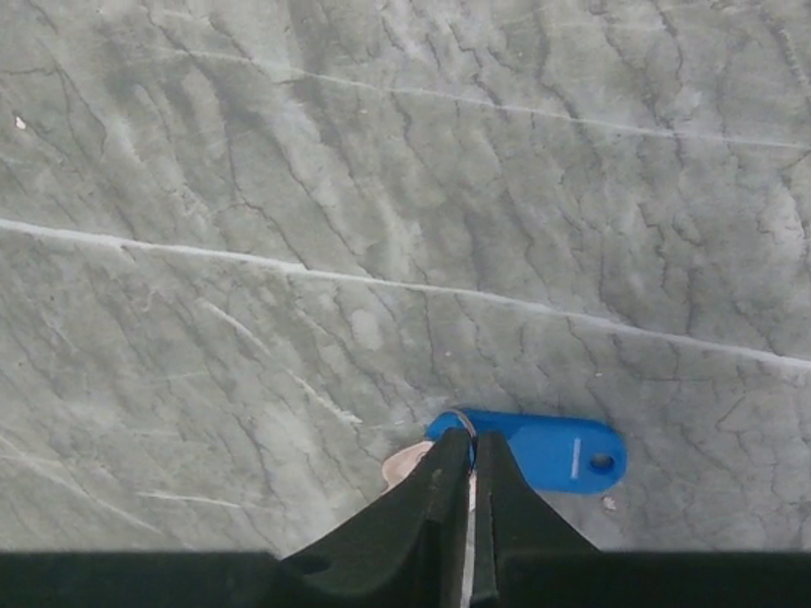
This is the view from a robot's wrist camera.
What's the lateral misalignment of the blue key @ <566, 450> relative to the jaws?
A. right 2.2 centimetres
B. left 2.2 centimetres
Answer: A
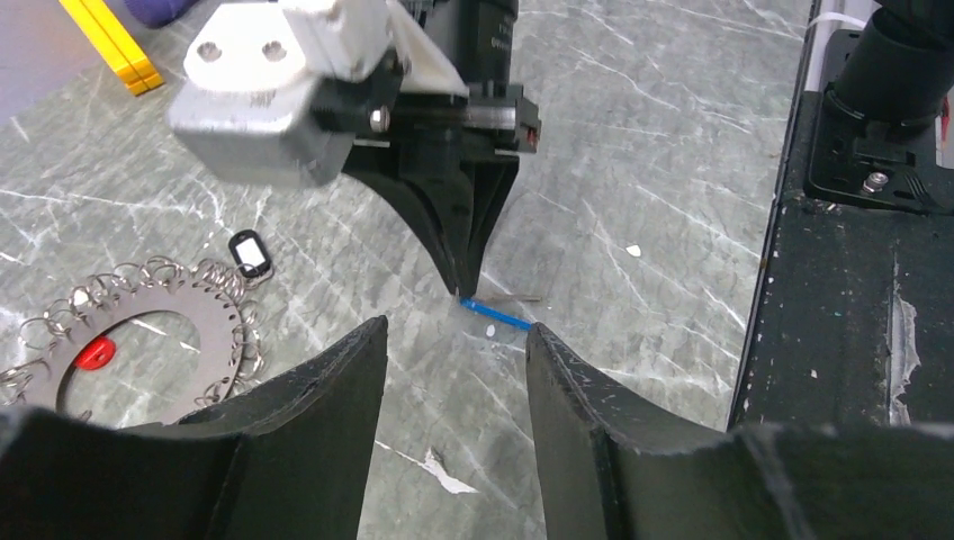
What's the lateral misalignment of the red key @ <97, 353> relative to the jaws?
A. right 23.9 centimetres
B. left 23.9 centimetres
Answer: B
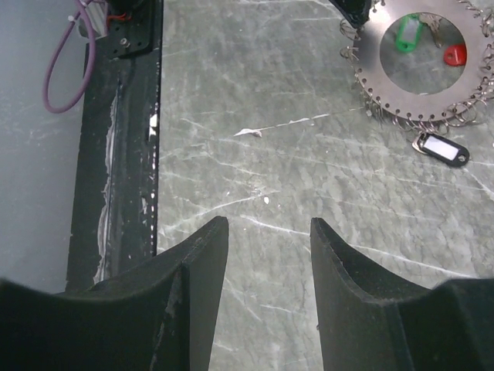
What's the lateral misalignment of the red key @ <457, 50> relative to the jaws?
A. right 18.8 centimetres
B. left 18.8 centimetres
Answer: A
